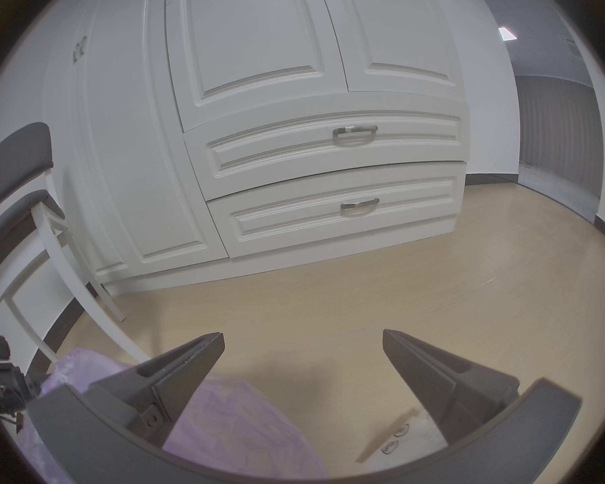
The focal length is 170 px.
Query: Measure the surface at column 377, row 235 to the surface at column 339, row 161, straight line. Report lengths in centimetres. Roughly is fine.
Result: roughly 26 cm
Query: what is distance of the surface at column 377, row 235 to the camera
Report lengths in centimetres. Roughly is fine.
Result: I'd estimate 51 cm.
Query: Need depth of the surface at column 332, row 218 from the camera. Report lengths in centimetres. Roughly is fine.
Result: That's 47 cm.
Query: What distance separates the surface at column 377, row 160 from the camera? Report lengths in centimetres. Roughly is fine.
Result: 39 cm or so.
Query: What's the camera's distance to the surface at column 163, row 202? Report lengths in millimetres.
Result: Roughly 398 mm from the viewpoint.
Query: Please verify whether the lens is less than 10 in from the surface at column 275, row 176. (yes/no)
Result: no
